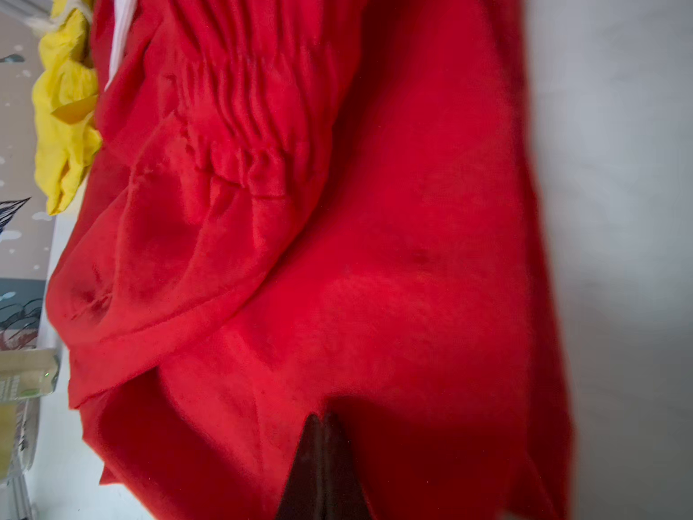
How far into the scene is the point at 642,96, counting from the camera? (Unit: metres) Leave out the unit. 0.064
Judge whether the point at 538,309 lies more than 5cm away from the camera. Yep
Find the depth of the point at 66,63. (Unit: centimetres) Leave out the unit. 31.5
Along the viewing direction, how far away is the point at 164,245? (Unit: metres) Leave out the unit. 0.099
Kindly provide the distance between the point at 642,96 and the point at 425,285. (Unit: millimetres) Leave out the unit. 55
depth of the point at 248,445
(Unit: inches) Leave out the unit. 4.4
